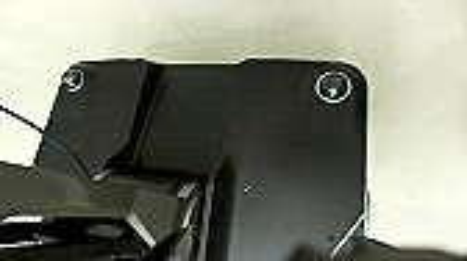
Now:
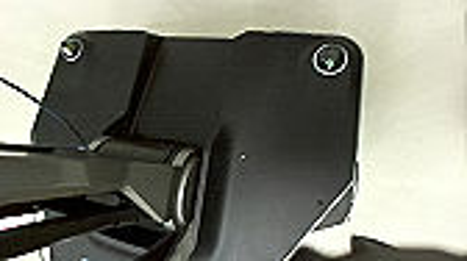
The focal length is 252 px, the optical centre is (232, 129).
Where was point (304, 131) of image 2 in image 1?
[310, 162]
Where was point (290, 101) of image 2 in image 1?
[294, 130]
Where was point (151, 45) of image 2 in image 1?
[152, 74]
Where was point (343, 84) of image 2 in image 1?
[347, 112]
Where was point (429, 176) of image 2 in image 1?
[442, 198]
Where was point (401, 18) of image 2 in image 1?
[402, 37]
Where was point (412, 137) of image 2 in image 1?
[421, 157]
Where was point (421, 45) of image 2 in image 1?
[424, 64]
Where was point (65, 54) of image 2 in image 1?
[67, 84]
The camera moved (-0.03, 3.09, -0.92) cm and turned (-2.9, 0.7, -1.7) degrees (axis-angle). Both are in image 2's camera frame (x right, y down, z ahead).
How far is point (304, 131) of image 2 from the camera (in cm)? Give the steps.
Same point in image 1: (310, 162)
Lens distortion: small
With the camera's turn undone = (310, 162) rotated by (2.9, -0.7, 1.7) degrees = (305, 151)
Shift in y = 151 − 131 = 20 px
Pixels from centre = 151 − 129 = 22 px
Depth = (focal length × move down − pixels from centre × move ahead) ÷ shift = (252 × 3.09 − 22 × (-0.92)) ÷ 20 = (778.68 − (-20.24)) ÷ 20 = 798.92 ÷ 20 = 39.9 cm
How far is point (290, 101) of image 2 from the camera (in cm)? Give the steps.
Same point in image 1: (294, 130)
Lens distortion: small
With the camera's turn undone = (294, 130) rotated by (2.9, -0.7, 1.7) degrees = (291, 119)
Shift in y = 119 − 101 = 18 px
Pixels from centre = 119 − 129 = -10 px
Depth = (focal length × move down − pixels from centre × move ahead) ÷ shift = (252 × 3.09 − (-10) × (-0.92)) ÷ 18 = (778.68 − 9.2) ÷ 18 = 769.48 ÷ 18 = 42.7 cm
